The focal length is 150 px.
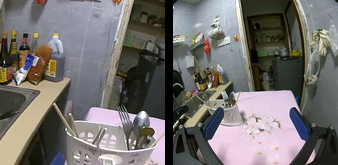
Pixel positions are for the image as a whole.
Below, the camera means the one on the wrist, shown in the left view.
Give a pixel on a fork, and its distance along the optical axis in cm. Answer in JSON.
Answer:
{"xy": [125, 117], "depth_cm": 30.0}

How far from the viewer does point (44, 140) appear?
3.563 ft

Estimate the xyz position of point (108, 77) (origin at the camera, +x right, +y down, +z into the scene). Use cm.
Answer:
(15.1, -3.0, 86.1)

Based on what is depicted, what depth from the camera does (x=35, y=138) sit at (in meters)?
0.843

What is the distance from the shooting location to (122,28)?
30.27 inches

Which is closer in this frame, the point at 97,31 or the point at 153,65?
the point at 97,31

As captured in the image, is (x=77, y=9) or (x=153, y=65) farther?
(x=153, y=65)

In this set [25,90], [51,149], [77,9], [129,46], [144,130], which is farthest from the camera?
[129,46]

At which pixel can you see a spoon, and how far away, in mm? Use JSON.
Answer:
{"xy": [141, 120], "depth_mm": 292}

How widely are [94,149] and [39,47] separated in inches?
27.41

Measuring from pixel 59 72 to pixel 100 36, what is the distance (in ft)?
0.950

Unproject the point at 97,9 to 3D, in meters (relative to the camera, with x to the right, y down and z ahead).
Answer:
(0.056, -0.391, 0.740)

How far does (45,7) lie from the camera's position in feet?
2.552

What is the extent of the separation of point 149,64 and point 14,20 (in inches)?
44.85

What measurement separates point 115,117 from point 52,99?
0.904ft

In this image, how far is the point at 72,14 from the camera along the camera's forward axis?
2.526 feet

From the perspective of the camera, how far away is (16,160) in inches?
12.71

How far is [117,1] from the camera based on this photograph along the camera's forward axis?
27.46 inches

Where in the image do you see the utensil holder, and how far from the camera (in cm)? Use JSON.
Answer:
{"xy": [108, 161], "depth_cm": 25.5}

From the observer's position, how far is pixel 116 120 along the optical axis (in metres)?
0.534
